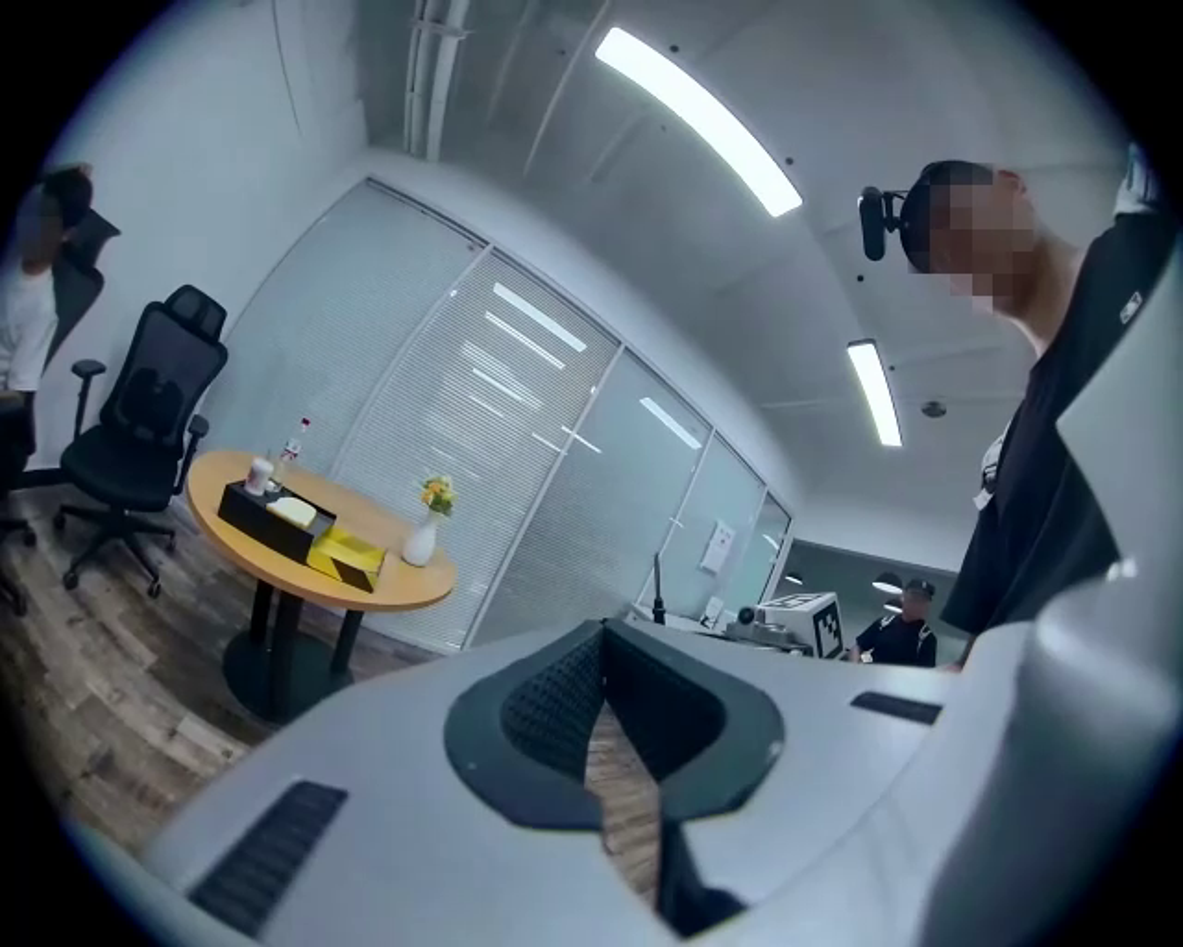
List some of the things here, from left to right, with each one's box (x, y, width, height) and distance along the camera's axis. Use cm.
1. white flower vase: [401, 510, 43, 58]; 83.4 cm
2. yellow flower: [421, 475, 34, 39]; 83.0 cm

